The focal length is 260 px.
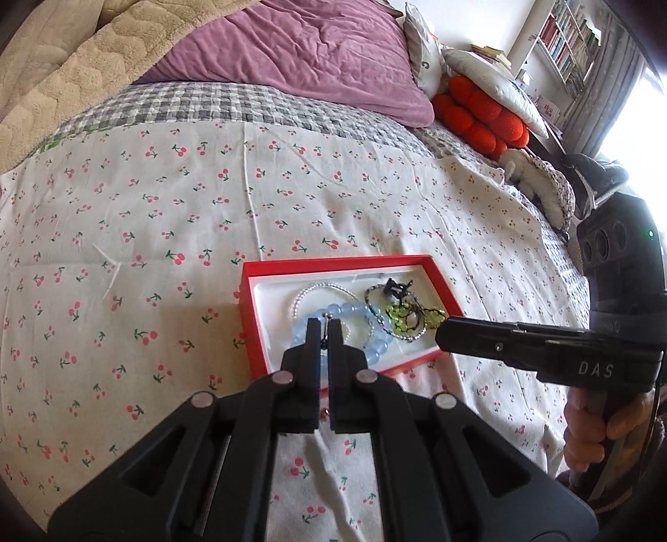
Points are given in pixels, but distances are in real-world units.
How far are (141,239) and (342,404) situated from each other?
217mm

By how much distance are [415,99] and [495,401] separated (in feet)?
2.43

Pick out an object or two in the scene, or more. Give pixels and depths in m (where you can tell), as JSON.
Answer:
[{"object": "purple duvet", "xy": [313, 54], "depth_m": 0.441}, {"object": "red box", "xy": [250, 321], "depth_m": 0.156}, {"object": "cherry-print bedspread", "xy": [167, 209], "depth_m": 0.219}, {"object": "blue bead bracelet", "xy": [377, 346]}]

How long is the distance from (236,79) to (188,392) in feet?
1.74

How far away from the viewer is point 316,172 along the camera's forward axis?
335 mm

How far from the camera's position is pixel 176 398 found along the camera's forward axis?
13.5 centimetres

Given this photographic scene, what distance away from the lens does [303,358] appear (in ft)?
0.29

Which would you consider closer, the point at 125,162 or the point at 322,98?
the point at 125,162

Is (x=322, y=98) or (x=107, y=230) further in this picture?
(x=322, y=98)

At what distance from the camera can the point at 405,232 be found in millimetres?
314

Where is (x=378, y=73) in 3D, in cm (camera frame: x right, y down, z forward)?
(14.7, -49.6, 52.5)

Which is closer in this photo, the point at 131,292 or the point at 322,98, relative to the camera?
the point at 131,292

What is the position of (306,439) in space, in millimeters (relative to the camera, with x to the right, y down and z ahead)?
(-12, 129, 155)

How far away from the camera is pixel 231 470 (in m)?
0.04

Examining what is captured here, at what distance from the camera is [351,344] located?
0.18 meters

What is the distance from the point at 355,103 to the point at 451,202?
1.095ft

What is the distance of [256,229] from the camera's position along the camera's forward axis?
0.817 feet

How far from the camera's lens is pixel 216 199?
256mm
